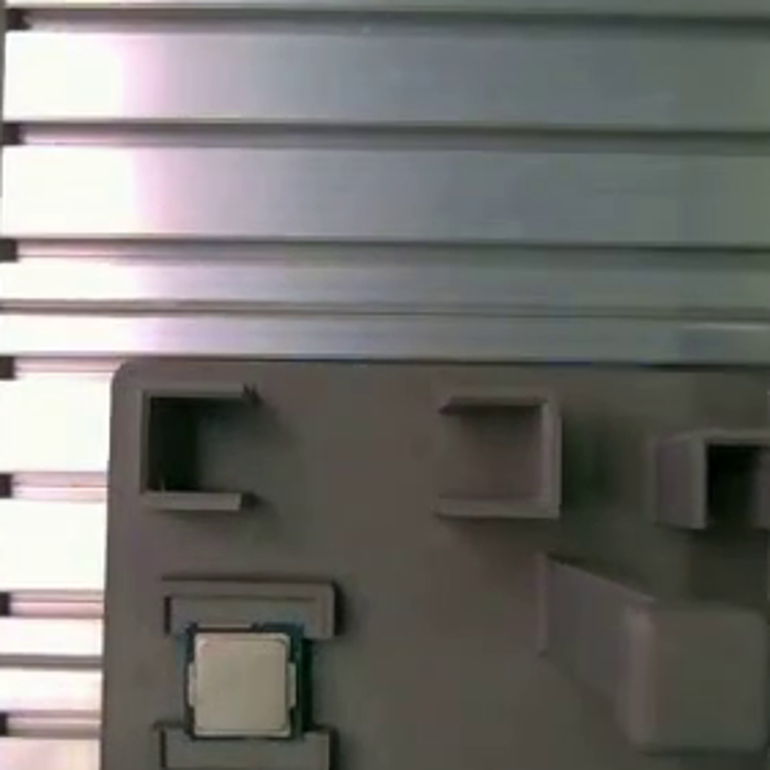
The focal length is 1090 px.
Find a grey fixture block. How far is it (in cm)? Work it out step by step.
Position in the image: (678, 669)
Edge pixels: (631, 742), (668, 602)
Apparent size = √((668 - 631)² + (742 - 602)²) = 145 px
Physical size ≈ 2.9 cm
Depth = focal length × physical size / apparent size = 1090 × 2.9 / 145 = 21.8 cm
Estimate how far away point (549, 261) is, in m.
0.367
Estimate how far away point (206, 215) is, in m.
0.368
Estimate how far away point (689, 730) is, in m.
0.216
